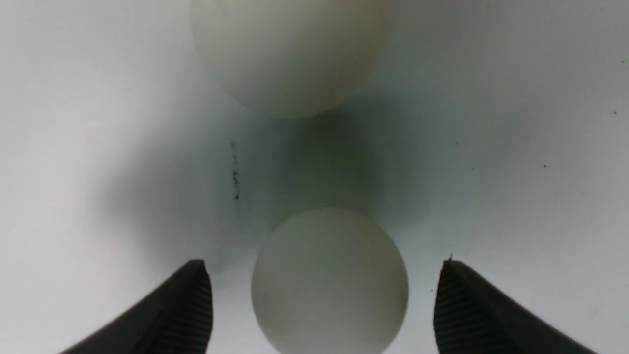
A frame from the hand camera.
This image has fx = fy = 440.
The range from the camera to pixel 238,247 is 12.9 centimeters.
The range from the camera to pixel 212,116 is 11.7 centimeters.
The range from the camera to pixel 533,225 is 14.5 centimeters.
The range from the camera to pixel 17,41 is 10.5 centimeters.
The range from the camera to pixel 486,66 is 12.7 centimeters.
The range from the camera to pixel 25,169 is 11.3 centimeters.
